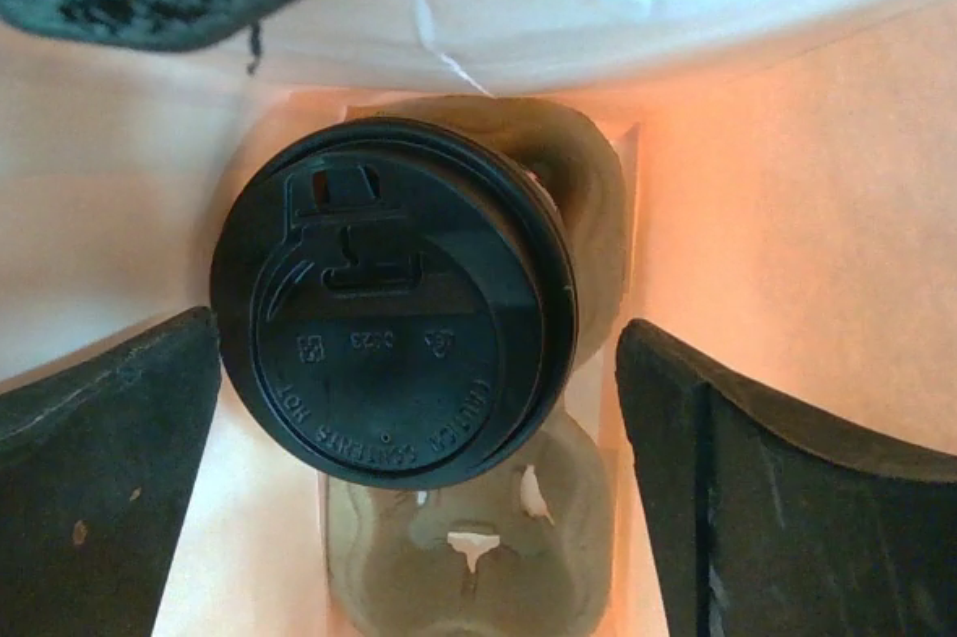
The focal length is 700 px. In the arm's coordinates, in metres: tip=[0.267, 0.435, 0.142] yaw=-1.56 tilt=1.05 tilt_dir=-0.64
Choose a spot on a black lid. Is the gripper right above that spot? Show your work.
Black lid: at (396, 281)
Where the gripper would land: (416, 328)
Gap right in the picture ≈ -0.014 m
Gap up in the picture ≈ 0.013 m
Picture right, in the arm's axes = (cos(yaw), sin(yaw)) = (cos(-1.56), sin(-1.56)) = (0.011, -1.000)
Picture up, in the arm's axes = (-sin(yaw), cos(yaw)) = (1.000, 0.011)
Move = gap right × picture right + gap up × picture up = -0.014 × (0.011, -1.000) + 0.013 × (1.000, 0.011) = (0.013, 0.014) m
New position = tip + move = (0.267, 0.435) + (0.013, 0.014) = (0.280, 0.449) m
Distance to move = √(0.013² + 0.014²) = 0.019 m
Lined up (within 0.02 m)? 0.019 < 0.02, so yes
